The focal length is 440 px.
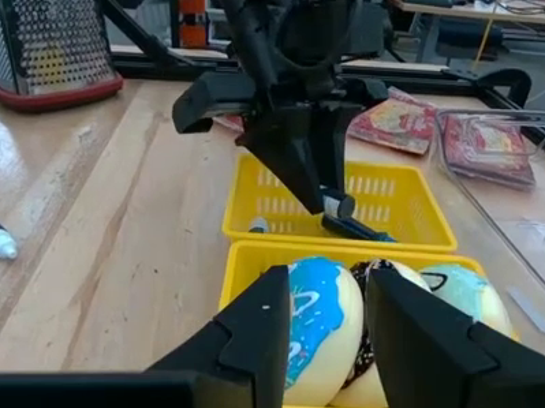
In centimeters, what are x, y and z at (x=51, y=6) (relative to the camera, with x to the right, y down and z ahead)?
(-25.1, -22.5, 51.5)

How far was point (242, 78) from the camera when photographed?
0.280 meters

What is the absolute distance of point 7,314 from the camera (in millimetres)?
283

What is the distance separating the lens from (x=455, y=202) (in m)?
0.440

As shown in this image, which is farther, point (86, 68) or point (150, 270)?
point (86, 68)

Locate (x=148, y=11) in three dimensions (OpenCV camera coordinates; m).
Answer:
(-0.662, -1.027, 2.408)

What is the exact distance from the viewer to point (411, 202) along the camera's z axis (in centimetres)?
35.7

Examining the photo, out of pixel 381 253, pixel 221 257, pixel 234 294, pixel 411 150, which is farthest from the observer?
pixel 411 150

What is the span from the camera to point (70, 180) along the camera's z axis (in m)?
0.419

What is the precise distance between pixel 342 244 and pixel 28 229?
247 millimetres

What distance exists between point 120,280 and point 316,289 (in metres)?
0.164

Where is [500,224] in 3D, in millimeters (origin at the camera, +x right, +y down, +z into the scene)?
(214, 19, 411)

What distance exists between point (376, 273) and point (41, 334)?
0.244 m

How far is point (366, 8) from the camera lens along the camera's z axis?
0.281 m

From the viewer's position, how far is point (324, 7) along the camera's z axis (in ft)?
0.917

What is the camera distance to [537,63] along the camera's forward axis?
348.9 cm

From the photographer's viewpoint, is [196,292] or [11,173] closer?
[196,292]

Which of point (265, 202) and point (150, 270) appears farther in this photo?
point (265, 202)

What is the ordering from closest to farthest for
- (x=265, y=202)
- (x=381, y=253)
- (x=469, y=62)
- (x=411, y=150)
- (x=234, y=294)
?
(x=234, y=294) → (x=381, y=253) → (x=265, y=202) → (x=411, y=150) → (x=469, y=62)

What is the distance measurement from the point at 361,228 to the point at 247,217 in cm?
9.1

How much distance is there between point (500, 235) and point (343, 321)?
10.38 inches

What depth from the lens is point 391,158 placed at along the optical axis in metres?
0.505

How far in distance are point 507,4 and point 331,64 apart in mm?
2435
